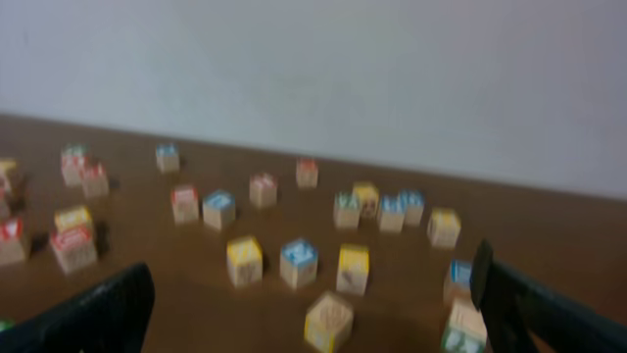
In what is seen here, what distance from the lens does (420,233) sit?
42.9 cm

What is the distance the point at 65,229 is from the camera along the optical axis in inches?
13.38

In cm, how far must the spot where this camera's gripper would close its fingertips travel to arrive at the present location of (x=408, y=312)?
25.8

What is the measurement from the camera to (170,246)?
37.1cm

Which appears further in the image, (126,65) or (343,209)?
(126,65)

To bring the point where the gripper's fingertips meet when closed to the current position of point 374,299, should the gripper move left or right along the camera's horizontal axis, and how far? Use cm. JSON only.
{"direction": "right", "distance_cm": 6.6}

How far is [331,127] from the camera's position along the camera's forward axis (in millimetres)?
595

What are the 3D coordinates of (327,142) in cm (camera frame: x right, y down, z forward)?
(3.3, -6.2, 60.9)

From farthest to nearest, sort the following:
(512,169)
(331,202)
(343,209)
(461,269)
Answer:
(512,169), (331,202), (343,209), (461,269)

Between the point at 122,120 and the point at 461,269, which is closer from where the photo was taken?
the point at 461,269

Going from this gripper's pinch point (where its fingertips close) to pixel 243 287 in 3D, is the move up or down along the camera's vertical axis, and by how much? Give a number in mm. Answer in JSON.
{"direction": "down", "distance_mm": 81}

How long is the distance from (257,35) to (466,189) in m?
0.450

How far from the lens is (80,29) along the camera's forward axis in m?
0.591

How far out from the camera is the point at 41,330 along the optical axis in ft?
0.193

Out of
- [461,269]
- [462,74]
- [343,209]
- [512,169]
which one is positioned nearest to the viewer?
[461,269]

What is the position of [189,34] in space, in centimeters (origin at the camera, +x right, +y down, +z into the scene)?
(-21.5, -25.0, 56.3)

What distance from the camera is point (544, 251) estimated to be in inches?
16.28

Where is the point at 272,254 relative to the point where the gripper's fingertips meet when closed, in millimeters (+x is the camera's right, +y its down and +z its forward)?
(-44, 58, 278)

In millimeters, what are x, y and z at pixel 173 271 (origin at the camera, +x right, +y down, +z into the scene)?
(-146, 103, 339)

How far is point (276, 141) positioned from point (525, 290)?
570 mm

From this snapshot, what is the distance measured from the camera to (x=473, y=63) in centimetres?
51.1

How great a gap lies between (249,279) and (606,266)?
441 millimetres

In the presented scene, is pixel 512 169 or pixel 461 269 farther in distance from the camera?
pixel 512 169

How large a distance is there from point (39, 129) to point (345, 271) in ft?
2.342

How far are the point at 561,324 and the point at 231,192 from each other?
45.6 cm

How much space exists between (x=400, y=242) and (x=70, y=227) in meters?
0.384

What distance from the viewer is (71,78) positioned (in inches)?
25.13
